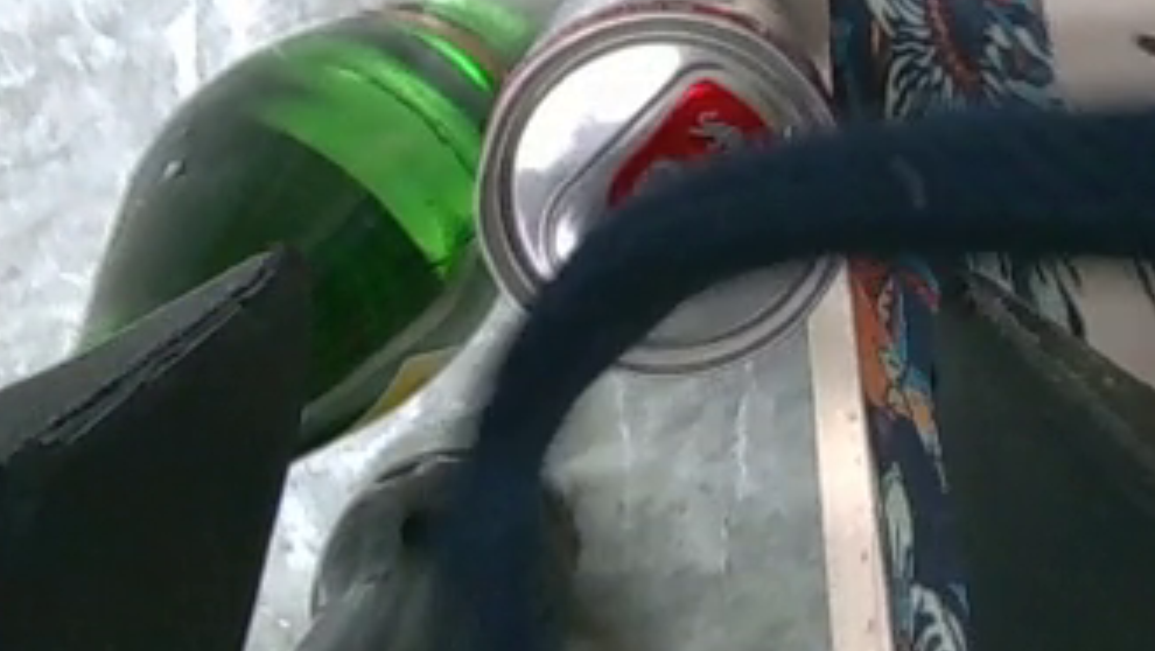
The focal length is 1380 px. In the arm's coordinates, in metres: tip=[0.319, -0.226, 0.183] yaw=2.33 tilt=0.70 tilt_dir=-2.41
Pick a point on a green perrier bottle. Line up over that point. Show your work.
Green perrier bottle: pixel (330, 145)
Going straight down, the gripper lands at: (623, 214)
Offset right in the image ≈ -0.045 m
Offset up in the image ≈ 0.004 m
Image right, in the arm's axes = (cos(yaw), sin(yaw)) = (cos(2.33), sin(2.33)) = (-0.688, 0.725)
Image up, in the arm's axes = (-sin(yaw), cos(yaw)) = (-0.725, -0.688)
Move = offset right × image right + offset up × image up = -0.045 × (-0.688, 0.725) + 0.004 × (-0.725, -0.688) = (0.028, -0.035) m
Target = tip + move = (0.319, -0.226) + (0.028, -0.035) = (0.347, -0.261) m
Distance to move = √(0.028² + (-0.035)²) = 0.045 m
Already lined up (within 0.02 m)? 0.045 ≥ 0.02, so no
